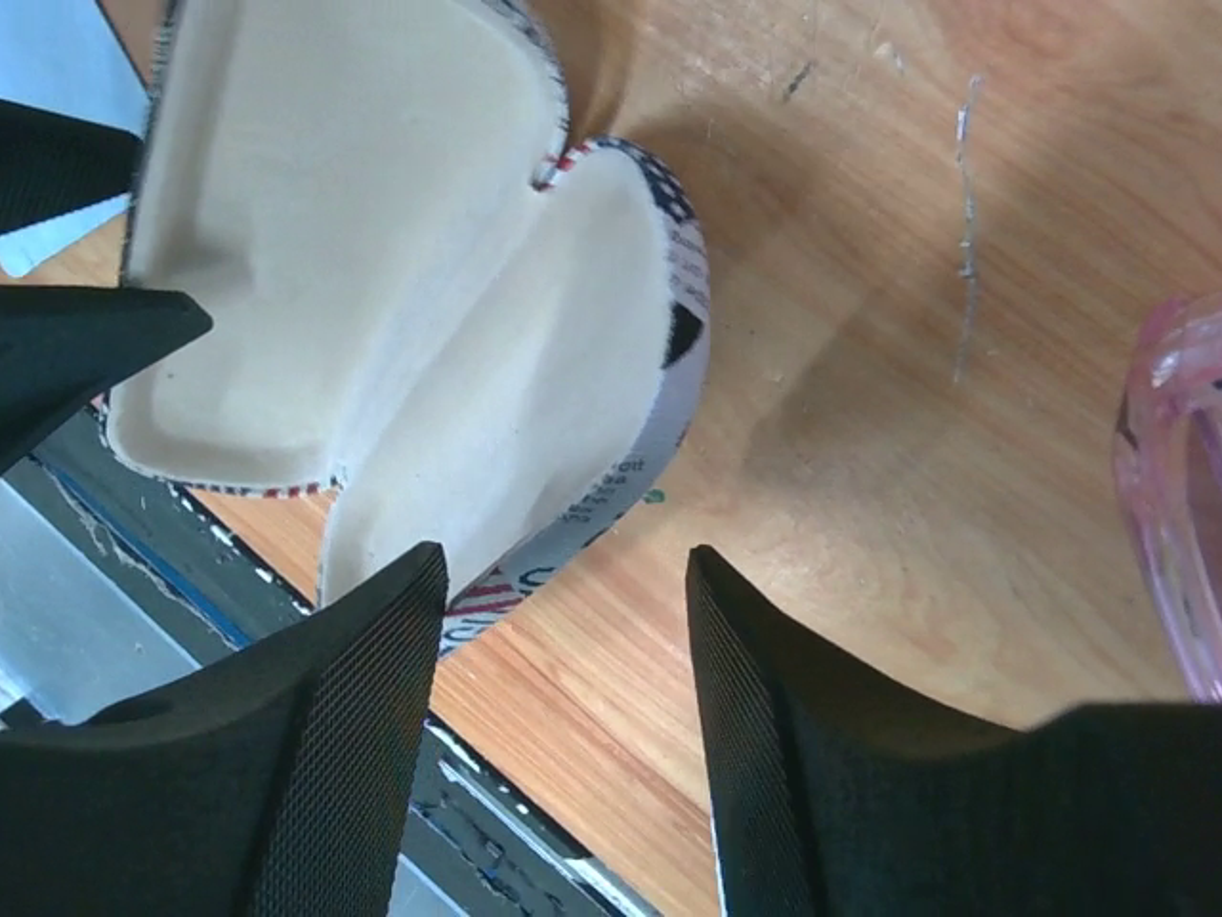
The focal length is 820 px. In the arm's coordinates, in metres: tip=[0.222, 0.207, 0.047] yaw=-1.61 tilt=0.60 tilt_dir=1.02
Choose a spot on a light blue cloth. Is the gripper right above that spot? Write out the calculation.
Light blue cloth: pixel (33, 52)
Where the gripper would land: (563, 561)
Error right in the image ≈ -0.190 m
Error up in the image ≈ 0.069 m
Image right, in the arm's axes = (cos(yaw), sin(yaw)) = (cos(-1.61), sin(-1.61)) = (-0.039, -0.999)
Image up, in the arm's axes = (-sin(yaw), cos(yaw)) = (0.999, -0.039)
Move = error right × image right + error up × image up = -0.190 × (-0.039, -0.999) + 0.069 × (0.999, -0.039) = (0.076, 0.187) m
Target = tip + move = (0.222, 0.207) + (0.076, 0.187) = (0.298, 0.394) m
Length of the move = √(0.076² + 0.187²) = 0.202 m
Lined up (within 0.02 m)? 0.202 ≥ 0.02, so no
